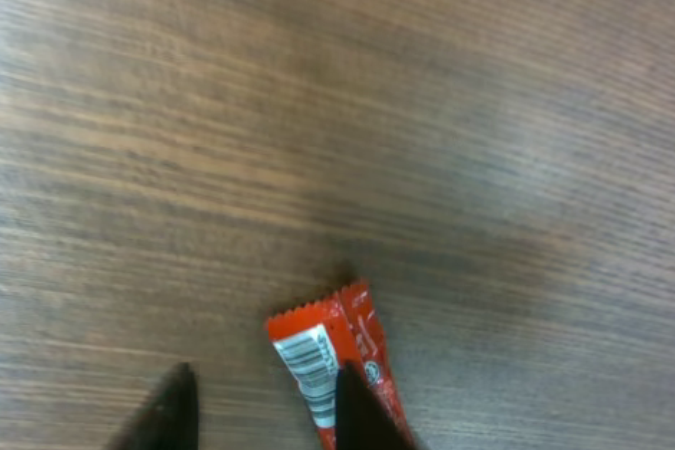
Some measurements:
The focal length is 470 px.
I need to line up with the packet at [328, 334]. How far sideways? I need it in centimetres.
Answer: Approximately 1.8 centimetres to the right.
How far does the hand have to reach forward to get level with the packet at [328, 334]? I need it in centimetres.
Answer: 3.8 centimetres from the fingertips.
